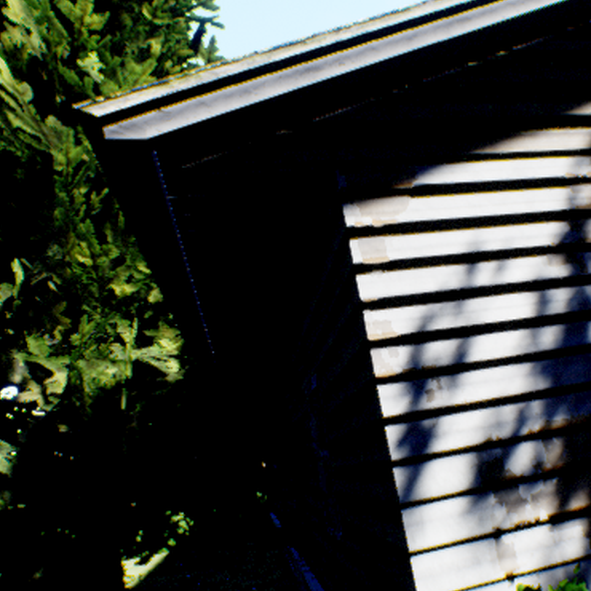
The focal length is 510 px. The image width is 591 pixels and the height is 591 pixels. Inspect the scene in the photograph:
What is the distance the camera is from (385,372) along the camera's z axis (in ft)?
9.43

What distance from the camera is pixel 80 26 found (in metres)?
8.74

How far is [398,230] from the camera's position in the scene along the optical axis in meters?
3.19

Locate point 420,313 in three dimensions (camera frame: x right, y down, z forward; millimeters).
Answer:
(766, 117, 3016)

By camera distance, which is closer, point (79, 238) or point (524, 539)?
point (524, 539)

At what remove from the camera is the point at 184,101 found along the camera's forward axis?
2.72m

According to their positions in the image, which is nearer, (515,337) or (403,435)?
(403,435)

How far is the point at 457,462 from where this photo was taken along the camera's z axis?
2.73m

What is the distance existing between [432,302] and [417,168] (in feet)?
3.04

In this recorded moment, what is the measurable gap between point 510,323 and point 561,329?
1.15 feet

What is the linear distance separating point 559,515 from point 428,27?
9.62 feet

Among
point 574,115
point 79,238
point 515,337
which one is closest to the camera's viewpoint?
point 515,337

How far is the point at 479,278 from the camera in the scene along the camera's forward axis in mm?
3128

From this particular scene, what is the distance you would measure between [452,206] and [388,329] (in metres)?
0.97

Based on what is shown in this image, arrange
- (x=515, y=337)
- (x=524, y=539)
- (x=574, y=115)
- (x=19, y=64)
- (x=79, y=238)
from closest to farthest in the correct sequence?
(x=524, y=539) → (x=515, y=337) → (x=574, y=115) → (x=79, y=238) → (x=19, y=64)

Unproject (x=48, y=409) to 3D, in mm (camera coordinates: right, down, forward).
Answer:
(-3176, 1524, 7012)

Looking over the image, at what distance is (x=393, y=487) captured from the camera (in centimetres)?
274

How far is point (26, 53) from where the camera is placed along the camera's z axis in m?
9.16

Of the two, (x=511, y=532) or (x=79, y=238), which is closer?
(x=511, y=532)

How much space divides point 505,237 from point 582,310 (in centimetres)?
69

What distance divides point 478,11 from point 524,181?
3.53 ft

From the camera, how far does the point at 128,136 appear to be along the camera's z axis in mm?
2635

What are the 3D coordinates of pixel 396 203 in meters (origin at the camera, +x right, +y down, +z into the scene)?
(0.66, -0.58, 3.25)
